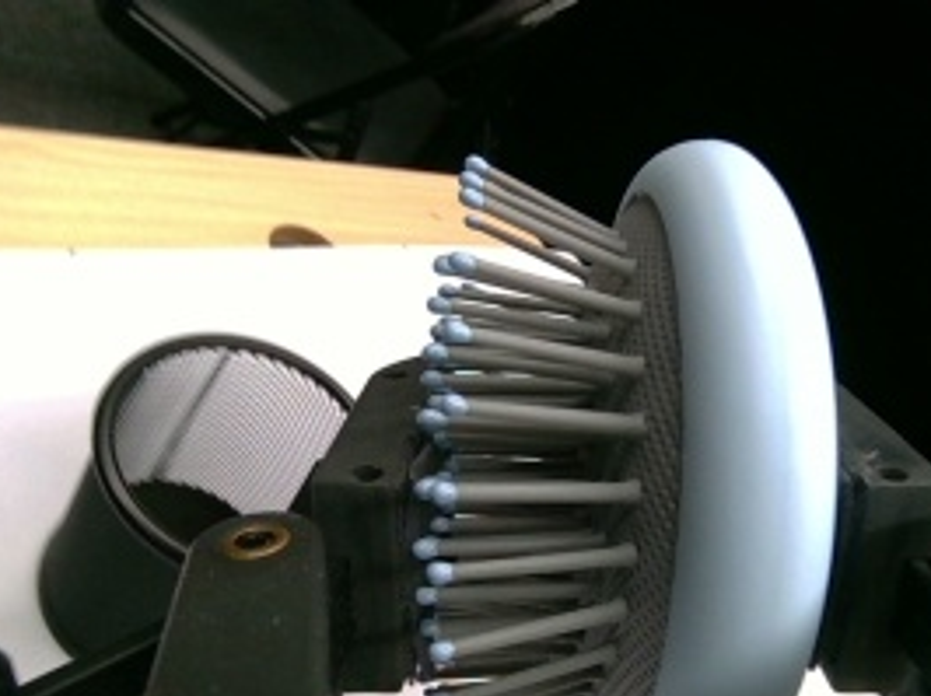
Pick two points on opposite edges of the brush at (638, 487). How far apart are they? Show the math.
Actual size ≈ 4.5 cm
Edge pixels: (414, 487), (834, 487)
Size in pixels = 834 - 414 = 420 px
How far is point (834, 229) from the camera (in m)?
1.080
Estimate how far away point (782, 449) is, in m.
0.074
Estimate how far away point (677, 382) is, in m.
0.084
